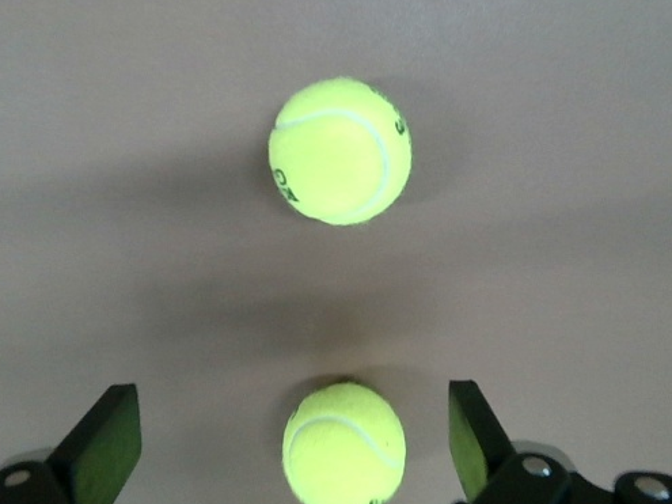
Please work out how wide the yellow-green tennis ball near x=340, y=143 is. In mm, please. No need to be exact. Just the number.
65

